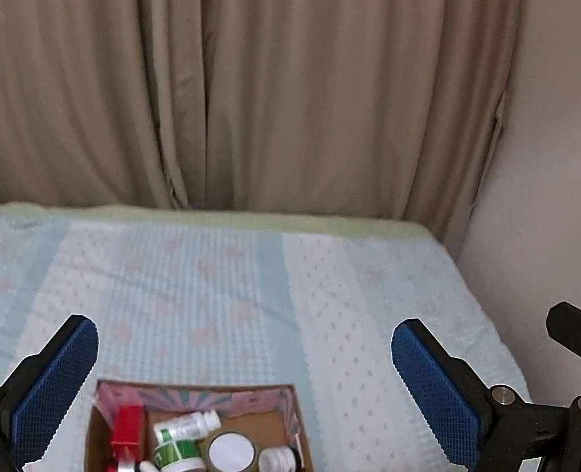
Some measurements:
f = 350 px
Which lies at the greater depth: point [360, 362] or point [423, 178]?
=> Point [423, 178], by depth.
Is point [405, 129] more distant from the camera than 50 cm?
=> Yes
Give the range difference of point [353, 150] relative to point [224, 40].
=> Estimated 20.6 cm.
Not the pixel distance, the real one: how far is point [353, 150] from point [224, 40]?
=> It's about 44.2 cm.
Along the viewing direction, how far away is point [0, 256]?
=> About 71.0 cm.
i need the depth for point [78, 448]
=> The camera is 43.4 cm from point [78, 448].
